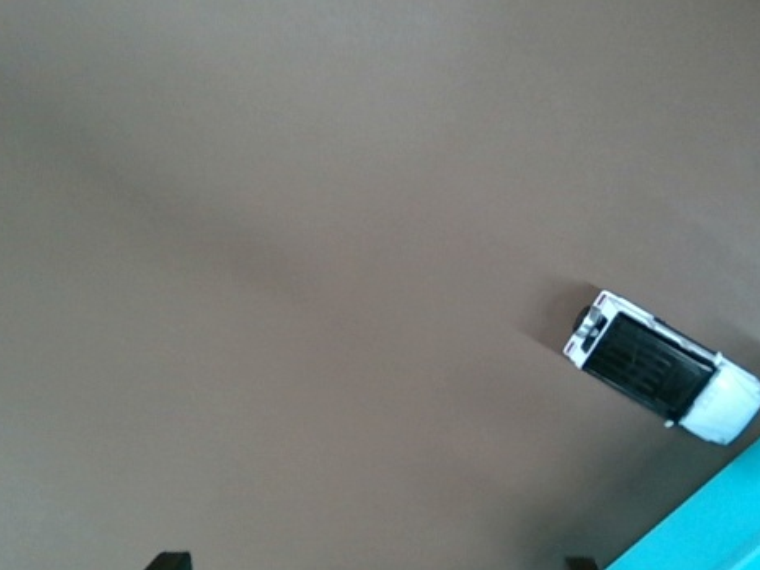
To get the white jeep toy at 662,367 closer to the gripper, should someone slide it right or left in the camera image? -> left
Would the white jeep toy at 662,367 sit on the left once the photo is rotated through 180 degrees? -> yes
